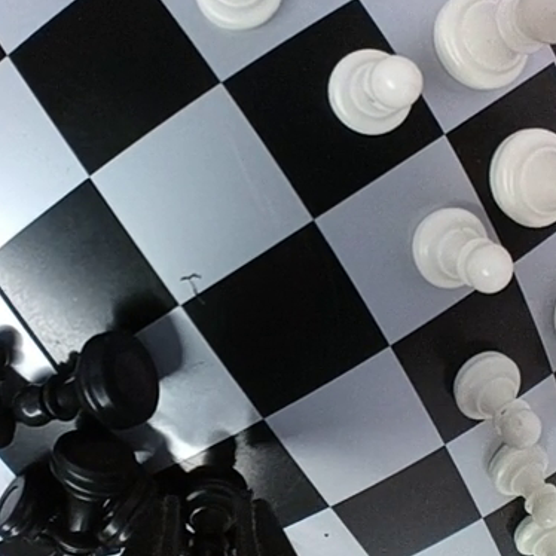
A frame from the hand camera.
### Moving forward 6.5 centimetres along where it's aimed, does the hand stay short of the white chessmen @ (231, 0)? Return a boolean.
False

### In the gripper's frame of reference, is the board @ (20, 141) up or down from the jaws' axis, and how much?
Up: 6.7 centimetres

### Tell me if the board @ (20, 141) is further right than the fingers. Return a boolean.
False

